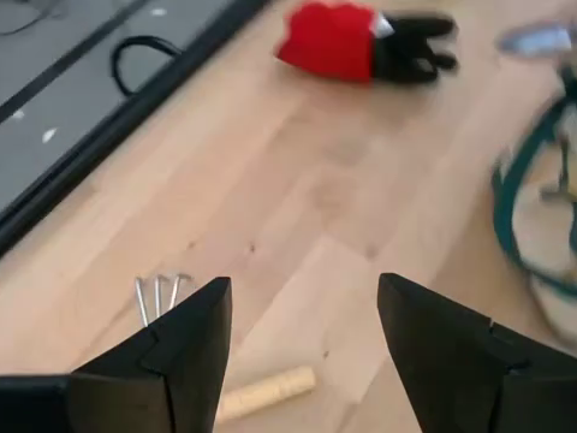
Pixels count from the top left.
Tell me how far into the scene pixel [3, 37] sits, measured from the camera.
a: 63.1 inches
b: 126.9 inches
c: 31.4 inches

a

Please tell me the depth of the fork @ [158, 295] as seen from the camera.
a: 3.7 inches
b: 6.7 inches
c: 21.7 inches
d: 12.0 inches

d

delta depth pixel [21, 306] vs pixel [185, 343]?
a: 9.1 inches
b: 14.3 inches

a

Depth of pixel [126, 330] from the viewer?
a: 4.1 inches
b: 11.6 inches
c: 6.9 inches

b

